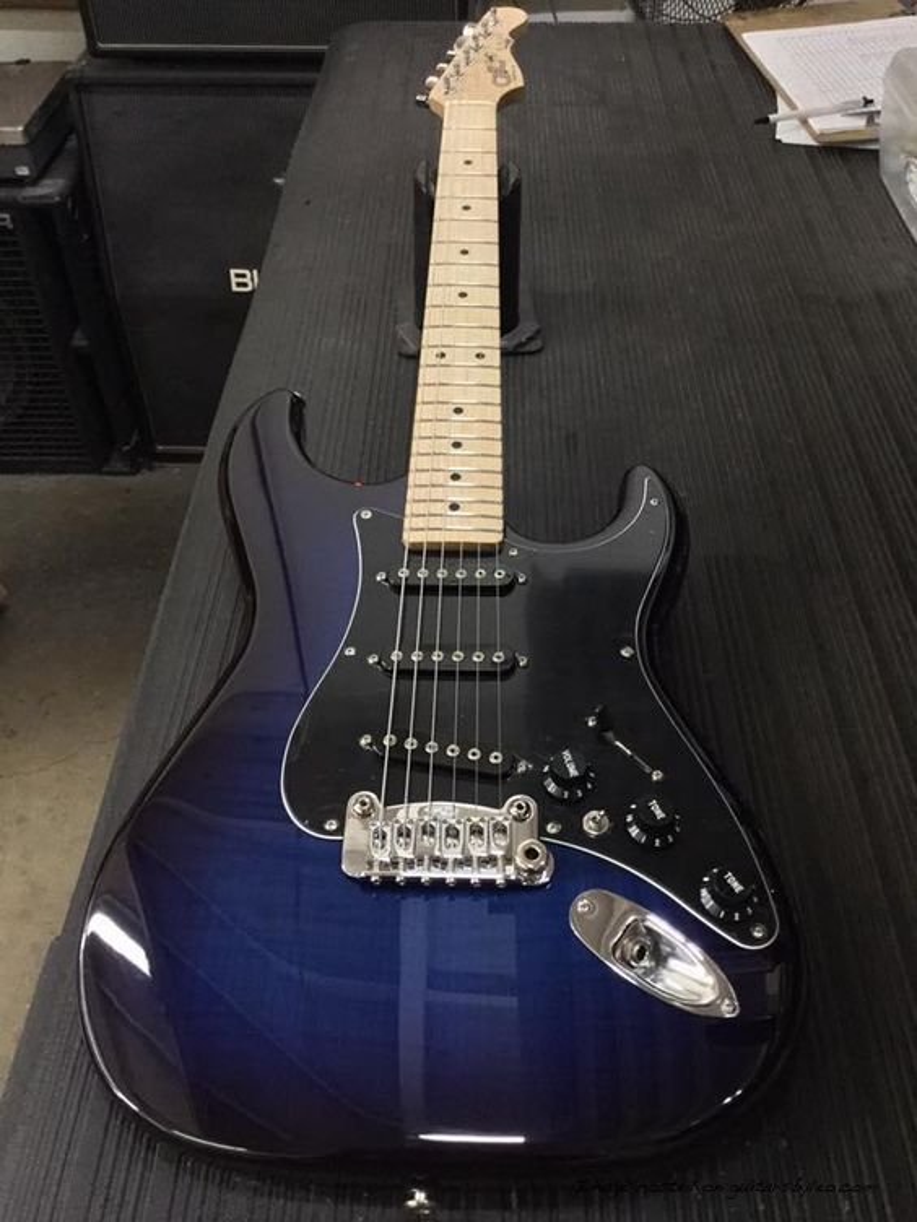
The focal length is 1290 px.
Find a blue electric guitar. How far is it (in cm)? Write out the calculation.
Position in the image: (438, 805)
Edge pixels: (421, 1162), (486, 17)
Apparent span = √((486 − 421)² + (1162 − 17)²) = 1147 px
Actual span ≈ 75.0 cm
Distance from the camera = focal length × actual span / apparent span = 1290 × 75.0 / 1147 = 84.4 cm
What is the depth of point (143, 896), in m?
0.83
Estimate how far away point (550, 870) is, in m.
0.84
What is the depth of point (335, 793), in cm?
87.1
